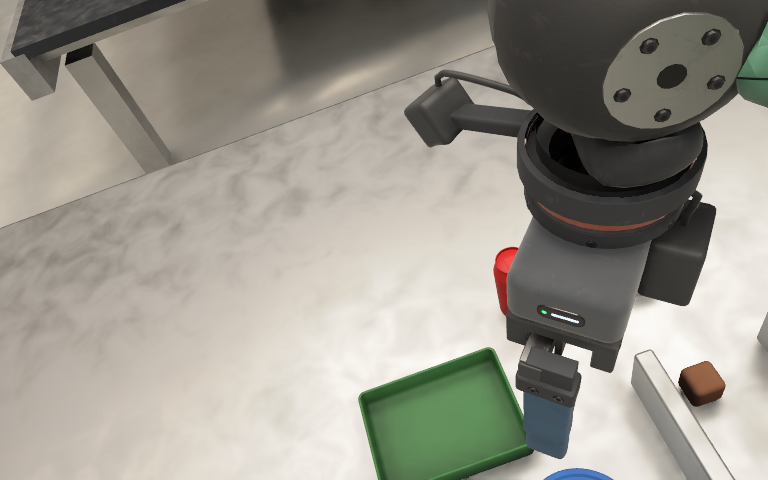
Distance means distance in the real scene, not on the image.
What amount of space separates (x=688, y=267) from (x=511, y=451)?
14.66 inches

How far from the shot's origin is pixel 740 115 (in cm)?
79.3

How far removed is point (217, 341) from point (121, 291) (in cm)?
19.0

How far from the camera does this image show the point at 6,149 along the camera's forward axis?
2945 mm

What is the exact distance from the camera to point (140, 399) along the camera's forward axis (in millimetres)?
745

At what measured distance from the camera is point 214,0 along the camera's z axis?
132.93 inches

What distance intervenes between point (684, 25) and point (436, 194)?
67.3cm

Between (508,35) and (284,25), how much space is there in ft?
10.015

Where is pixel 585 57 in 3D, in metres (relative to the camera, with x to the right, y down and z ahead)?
(0.055, -0.050, 0.172)

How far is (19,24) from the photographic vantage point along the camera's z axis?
2.020 m

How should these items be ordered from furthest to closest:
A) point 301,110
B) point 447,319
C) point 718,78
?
point 301,110, point 447,319, point 718,78

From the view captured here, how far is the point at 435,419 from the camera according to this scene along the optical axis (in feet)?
2.095

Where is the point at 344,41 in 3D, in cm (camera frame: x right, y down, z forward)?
(-17.8, -89.4, 282.3)

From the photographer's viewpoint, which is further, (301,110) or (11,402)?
(301,110)

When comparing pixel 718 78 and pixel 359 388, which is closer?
pixel 718 78

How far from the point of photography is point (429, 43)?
104.58 inches

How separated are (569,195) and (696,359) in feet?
1.560

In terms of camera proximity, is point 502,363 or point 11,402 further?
point 11,402

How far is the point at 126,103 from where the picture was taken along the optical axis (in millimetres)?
2301

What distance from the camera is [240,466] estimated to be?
66.1 centimetres

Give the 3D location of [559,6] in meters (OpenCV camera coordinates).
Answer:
(0.048, -0.064, 0.171)

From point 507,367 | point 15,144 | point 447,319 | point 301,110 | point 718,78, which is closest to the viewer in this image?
point 718,78

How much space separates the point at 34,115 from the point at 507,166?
9.752 feet
